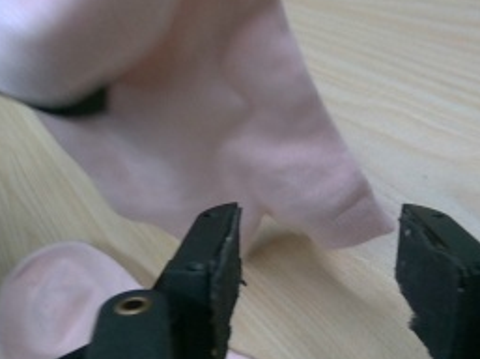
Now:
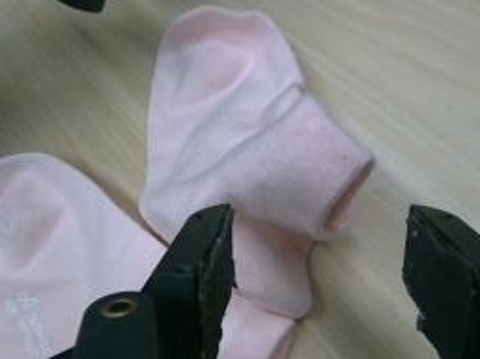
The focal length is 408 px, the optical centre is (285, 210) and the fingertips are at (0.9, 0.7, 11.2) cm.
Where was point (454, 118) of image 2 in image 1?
[428, 186]
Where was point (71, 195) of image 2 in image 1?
[100, 277]
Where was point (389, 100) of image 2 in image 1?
[370, 173]
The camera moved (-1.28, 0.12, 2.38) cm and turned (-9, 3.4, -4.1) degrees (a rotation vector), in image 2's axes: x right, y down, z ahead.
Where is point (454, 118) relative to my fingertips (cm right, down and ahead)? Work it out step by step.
Same point in image 1: (428, 186)
Lens distortion: small
Without the rotation = (428, 186) rotated by (9, -3.4, 4.1) degrees = (407, 131)
Shift in x = 407 − 454 = -47 px
Pixels from centre = 407 − 285 = 122 px
Depth = (focal length × move right − pixels from centre × move ahead) / shift = (408 × (-1.28) − 122 × 2.38) / (-47) = (-522.24 − 290.36) / (-47) = -812.6 / (-47) = 17.3 cm
Right of the camera = (x − centre x) × depth / focal length = (454 − 285) × 17.3 / 408 = 7.2 cm
Down from the camera = (y − centre y) × depth / focal length = (118 − 210) × 17.3 / 408 = -3.9 cm
From the fingertips = (right, down, depth) − fingertips = (7.2, -3.9, 17.3) − (0.9, 0.7, 11.2) = (6.3, -4.6, 6.1) cm
Between the fingers? no
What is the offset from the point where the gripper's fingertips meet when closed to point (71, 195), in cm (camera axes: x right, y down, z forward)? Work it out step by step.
Same point in image 1: (100, 277)
Lens distortion: small
Without the rotation = (100, 277) rotated by (9, -3.4, 4.1) degrees = (70, 199)
Shift in y = 199 − 195 = 4 px, too small to triangulate
Depth by eye ≈ 18.5 cm
Right of the camera = (x − centre x) × depth / focal length = (71 − 285) × 18.5 / 408 = -9.7 cm
Down from the camera = (y − centre y) × depth / focal length = (195 − 210) × 18.5 / 408 = -0.7 cm
From the fingertips = (right, down, depth) − fingertips = (-9.7, -0.7, 18.5) − (0.9, 0.7, 11.2) = (-10.6, -1.4, 7.3) cm
Between the fingers? no
